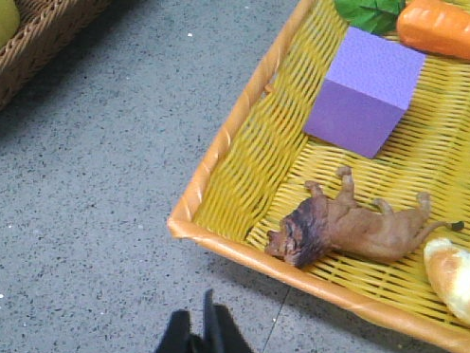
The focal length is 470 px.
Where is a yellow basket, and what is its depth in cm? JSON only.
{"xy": [440, 152], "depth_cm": 36.9}
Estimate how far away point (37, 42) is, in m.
0.40
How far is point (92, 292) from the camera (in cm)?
32.9
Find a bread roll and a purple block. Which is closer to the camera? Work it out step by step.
Bread roll: pixel (463, 277), depth: about 27.1 cm
Purple block: pixel (364, 97), depth: about 32.4 cm
Compare the depths: 27.1 < 32.4
Closer to the camera: bread roll
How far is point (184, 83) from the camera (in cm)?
44.1
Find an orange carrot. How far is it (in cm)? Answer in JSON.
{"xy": [432, 26], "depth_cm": 39.8}
